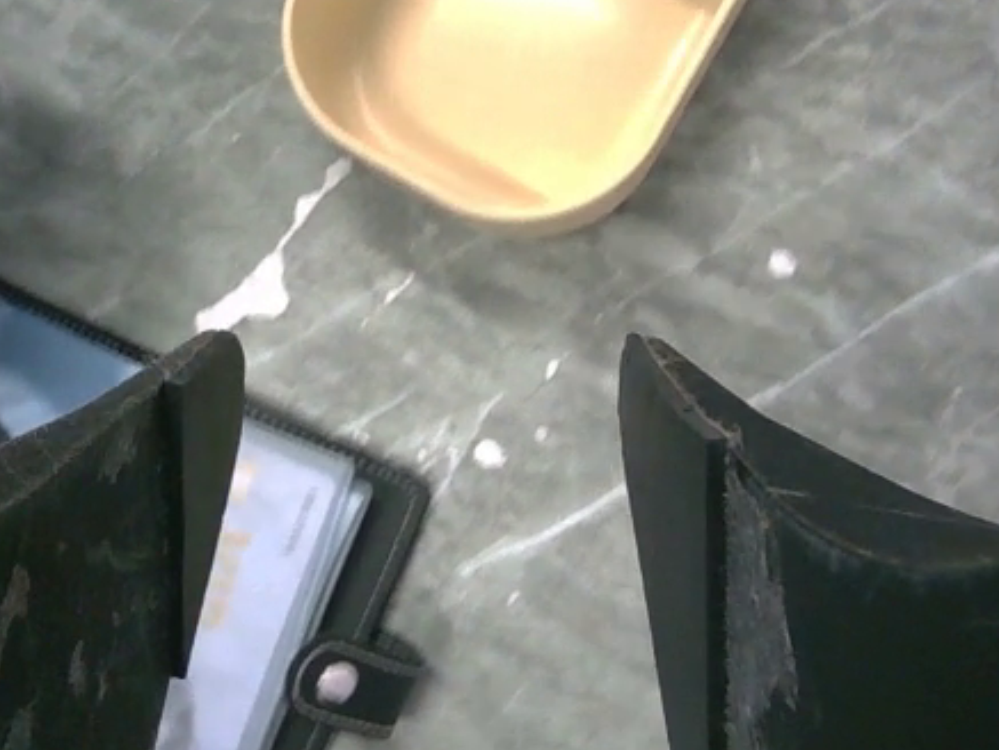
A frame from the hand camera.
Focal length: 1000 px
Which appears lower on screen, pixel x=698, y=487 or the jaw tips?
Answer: Pixel x=698, y=487 is lower in the camera image.
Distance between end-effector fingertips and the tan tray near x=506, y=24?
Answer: 6.3 in away.
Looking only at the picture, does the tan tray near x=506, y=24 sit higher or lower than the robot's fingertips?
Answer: The tan tray near x=506, y=24 is higher in the picture.
